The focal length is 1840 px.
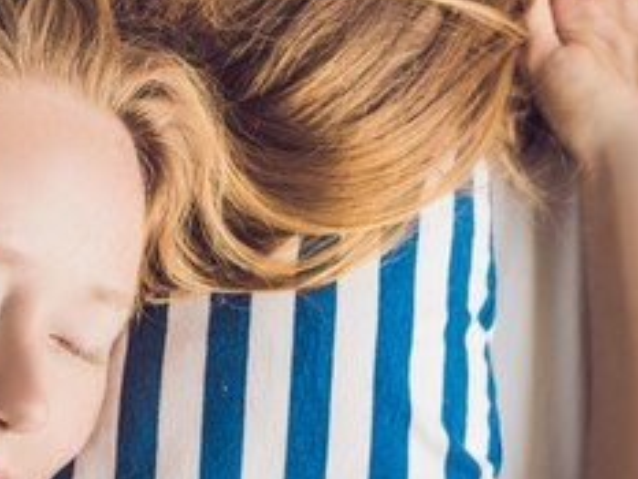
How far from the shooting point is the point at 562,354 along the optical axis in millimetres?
1287

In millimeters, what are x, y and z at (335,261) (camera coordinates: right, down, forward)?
(10, 14, 1200)

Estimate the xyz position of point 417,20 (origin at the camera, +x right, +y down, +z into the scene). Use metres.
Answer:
(0.07, -0.15, 1.22)

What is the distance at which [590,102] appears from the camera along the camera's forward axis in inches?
50.0

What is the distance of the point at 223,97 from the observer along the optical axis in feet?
3.91

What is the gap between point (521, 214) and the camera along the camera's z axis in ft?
4.25

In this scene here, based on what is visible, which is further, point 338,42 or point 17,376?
point 338,42

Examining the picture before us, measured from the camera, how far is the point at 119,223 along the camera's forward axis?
1.07 metres

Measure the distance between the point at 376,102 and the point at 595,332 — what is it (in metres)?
0.22

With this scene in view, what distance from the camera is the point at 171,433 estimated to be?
1189 millimetres

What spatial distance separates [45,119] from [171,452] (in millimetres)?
248

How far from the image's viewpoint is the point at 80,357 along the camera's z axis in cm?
107

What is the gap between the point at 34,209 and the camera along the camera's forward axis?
103 centimetres

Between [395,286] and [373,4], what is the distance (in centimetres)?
19

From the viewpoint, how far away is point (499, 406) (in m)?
1.29

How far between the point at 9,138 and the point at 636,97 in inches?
18.0

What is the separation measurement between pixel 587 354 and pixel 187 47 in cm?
35

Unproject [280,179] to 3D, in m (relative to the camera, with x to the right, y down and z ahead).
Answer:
(-0.03, -0.04, 1.20)

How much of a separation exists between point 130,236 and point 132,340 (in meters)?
0.15

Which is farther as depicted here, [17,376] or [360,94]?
[360,94]
